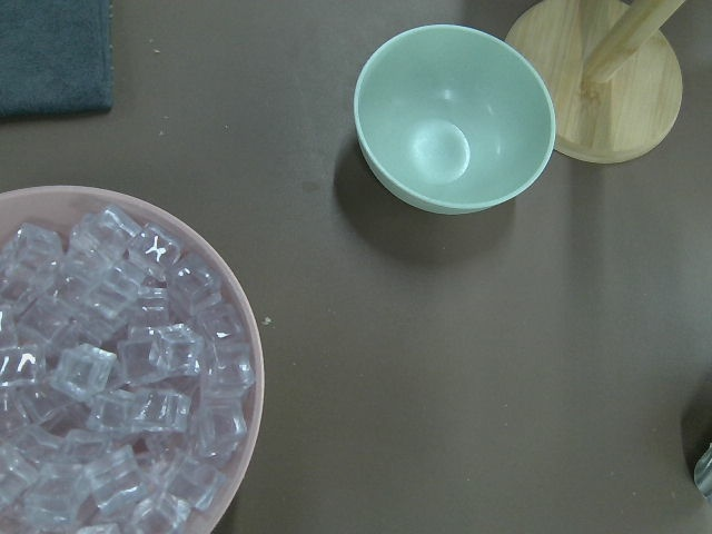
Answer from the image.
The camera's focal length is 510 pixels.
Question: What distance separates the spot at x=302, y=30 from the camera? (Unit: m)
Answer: 0.40 m

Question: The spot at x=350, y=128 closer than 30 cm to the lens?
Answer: no

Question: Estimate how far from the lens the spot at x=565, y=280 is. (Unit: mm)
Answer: 373 mm

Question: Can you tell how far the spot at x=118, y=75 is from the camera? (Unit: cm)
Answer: 38 cm

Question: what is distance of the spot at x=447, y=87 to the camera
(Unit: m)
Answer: 0.38 m

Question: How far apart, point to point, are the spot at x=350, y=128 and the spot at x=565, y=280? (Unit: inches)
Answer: 8 in

